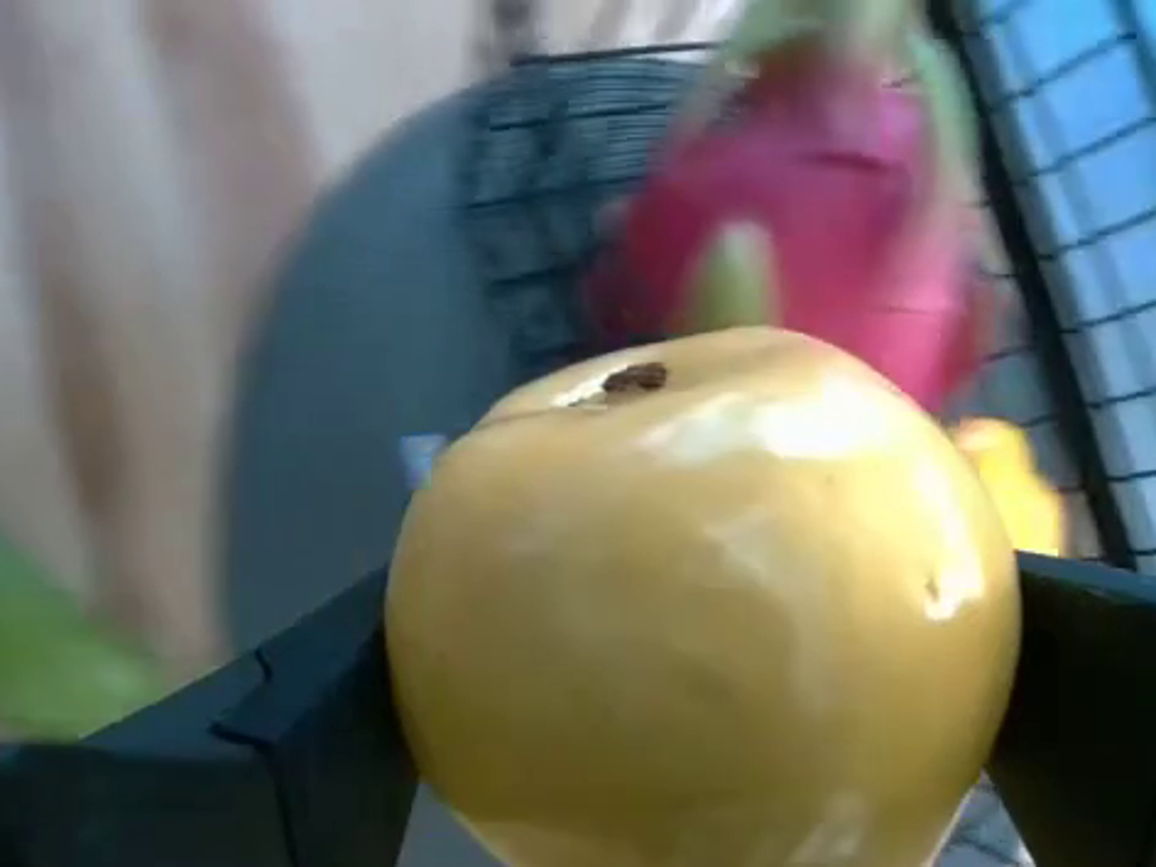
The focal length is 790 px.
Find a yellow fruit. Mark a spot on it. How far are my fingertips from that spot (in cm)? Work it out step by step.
Where the fingertips would meet: at (679, 579), depth ≈ 10.9 cm
Yellow fruit: at (704, 591), depth ≈ 6.5 cm
Ahead = object depth − fingertip depth = 6.5 − 10.9 = -4.4 cm
Right of the fingertips ≈ -0.2 cm
Down from the fingertips ≈ -0.7 cm
Distance = √(ahead² + right² + down²) = √((-4.4)² + (-0.2)² + (-0.7)²) = 4.5 cm
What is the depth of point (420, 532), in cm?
7.6
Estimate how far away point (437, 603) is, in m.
0.072
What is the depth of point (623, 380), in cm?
8.6
